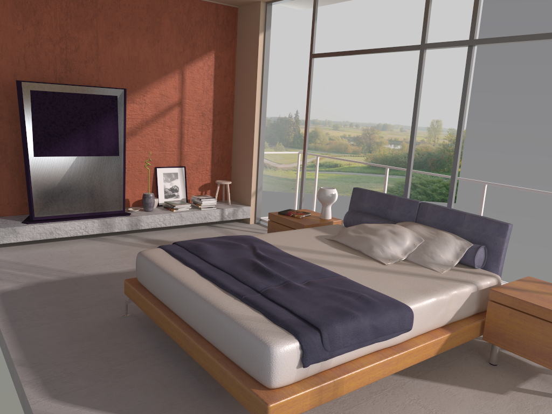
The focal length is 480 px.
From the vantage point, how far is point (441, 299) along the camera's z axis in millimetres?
3161

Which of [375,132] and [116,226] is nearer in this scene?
[116,226]

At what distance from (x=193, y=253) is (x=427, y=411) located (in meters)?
1.94

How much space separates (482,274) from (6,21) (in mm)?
5531

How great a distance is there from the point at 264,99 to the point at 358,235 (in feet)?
11.2

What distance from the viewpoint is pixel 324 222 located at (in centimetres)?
508

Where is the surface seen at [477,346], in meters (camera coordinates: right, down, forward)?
(1.56, 1.08, 3.70)

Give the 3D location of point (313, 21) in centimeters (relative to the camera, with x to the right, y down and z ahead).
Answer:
(47, -232, 596)

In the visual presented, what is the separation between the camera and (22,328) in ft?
11.7

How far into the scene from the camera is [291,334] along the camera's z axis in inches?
97.9

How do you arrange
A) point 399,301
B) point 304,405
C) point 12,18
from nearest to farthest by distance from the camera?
point 304,405
point 399,301
point 12,18

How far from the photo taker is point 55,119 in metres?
5.46

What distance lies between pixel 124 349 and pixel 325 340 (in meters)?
1.59

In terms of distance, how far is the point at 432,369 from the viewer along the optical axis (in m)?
3.32

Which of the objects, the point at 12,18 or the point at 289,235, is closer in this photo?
the point at 289,235

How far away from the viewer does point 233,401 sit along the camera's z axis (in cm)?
283

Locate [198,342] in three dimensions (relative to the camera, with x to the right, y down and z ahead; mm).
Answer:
(-465, 812, 2875)

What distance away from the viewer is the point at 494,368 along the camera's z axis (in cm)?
339

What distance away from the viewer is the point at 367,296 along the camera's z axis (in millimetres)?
2957

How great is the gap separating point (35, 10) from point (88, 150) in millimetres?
1677

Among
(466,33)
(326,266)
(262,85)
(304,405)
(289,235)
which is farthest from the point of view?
(466,33)

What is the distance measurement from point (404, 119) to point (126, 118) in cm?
1906

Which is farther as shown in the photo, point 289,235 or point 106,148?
point 106,148
